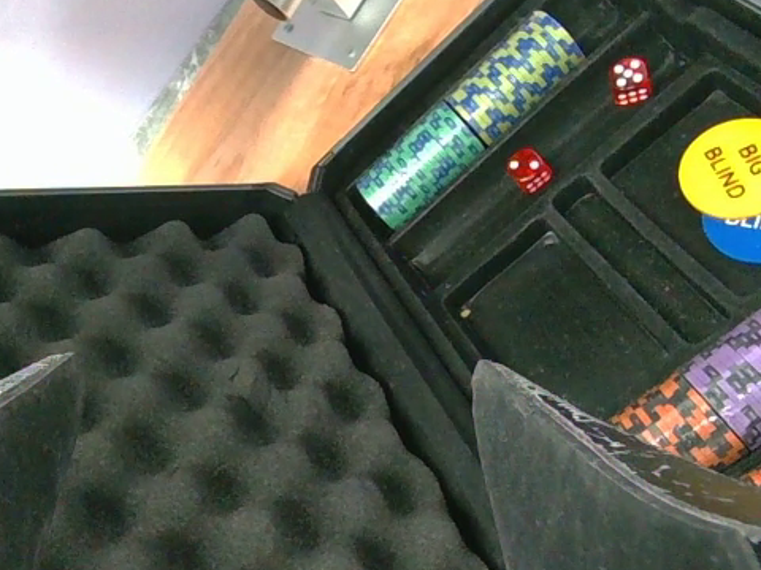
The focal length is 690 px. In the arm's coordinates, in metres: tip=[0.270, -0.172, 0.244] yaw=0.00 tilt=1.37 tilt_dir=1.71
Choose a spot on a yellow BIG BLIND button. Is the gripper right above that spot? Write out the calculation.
Yellow BIG BLIND button: at (741, 170)
Going straight down, the gripper lands at: (563, 502)
Gap right in the picture ≈ 0.105 m
Gap up in the picture ≈ 0.134 m
Picture right, in the arm's axes = (cos(yaw), sin(yaw)) = (cos(0.00), sin(0.00)) = (1.000, 0.000)
Picture up, in the arm's axes = (-sin(yaw), cos(yaw)) = (0.000, 1.000)
Move = gap right × picture right + gap up × picture up = 0.105 × (1.000, 0.000) + 0.134 × (0.000, 1.000) = (0.105, 0.134) m
Target = tip + move = (0.270, -0.172) + (0.105, 0.134) = (0.375, -0.038) m
Length of the move = √(0.105² + 0.134²) = 0.170 m
Lined up (within 0.02 m)? 0.170 ≥ 0.02, so no
